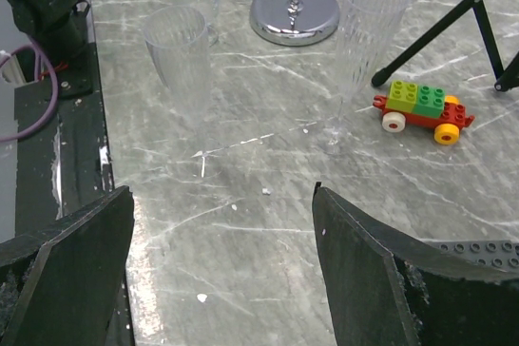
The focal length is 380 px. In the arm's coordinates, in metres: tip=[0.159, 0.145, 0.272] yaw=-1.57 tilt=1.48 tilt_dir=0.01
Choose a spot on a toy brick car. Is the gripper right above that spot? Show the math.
Toy brick car: at (411, 104)
Going straight down, the gripper lands at: (250, 323)
Offset right in the picture ≈ 0.201 m
Offset up in the picture ≈ 0.237 m
Picture right, in the arm's axes = (cos(yaw), sin(yaw)) = (cos(-1.57), sin(-1.57)) = (0.001, -1.000)
Picture up, in the arm's axes = (-sin(yaw), cos(yaw)) = (1.000, 0.001)
Move = offset right × picture right + offset up × picture up = 0.201 × (0.001, -1.000) + 0.237 × (1.000, 0.001) = (0.237, -0.201) m
Goal = tip + move = (0.159, 0.145) + (0.237, -0.201) = (0.396, -0.056) m
Distance to move = √(0.237² + (-0.201)²) = 0.311 m
Lined up (within 0.02 m)? 0.311 ≥ 0.02, so no
